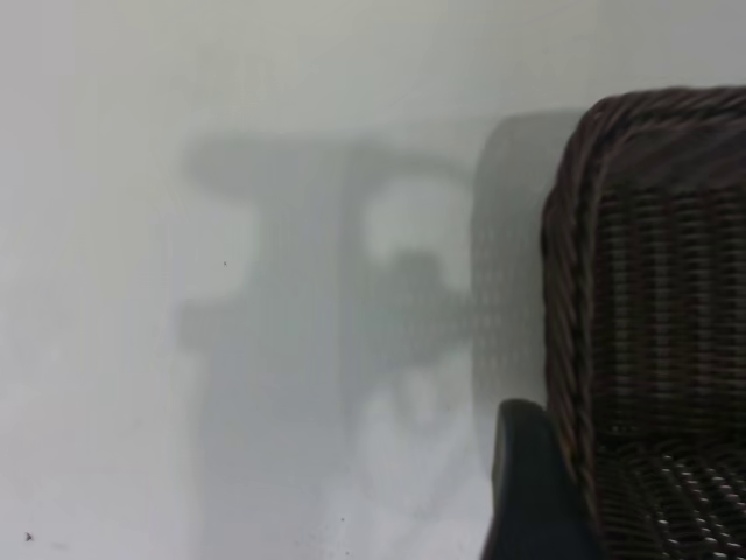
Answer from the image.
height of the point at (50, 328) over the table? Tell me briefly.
Its height is 0.000 meters.

